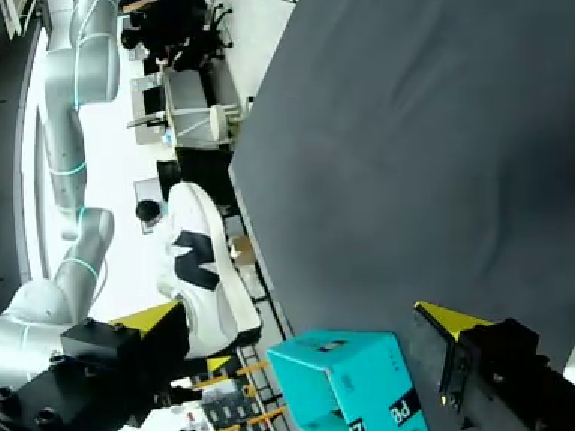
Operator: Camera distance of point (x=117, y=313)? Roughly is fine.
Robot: 281 centimeters
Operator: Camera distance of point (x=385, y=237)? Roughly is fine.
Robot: 52 centimeters
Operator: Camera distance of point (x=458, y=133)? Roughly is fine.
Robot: 34 centimeters
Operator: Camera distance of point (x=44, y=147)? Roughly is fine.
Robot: 294 centimeters
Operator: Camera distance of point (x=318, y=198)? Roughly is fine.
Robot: 69 centimeters
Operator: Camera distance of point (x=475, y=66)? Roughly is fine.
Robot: 29 centimeters
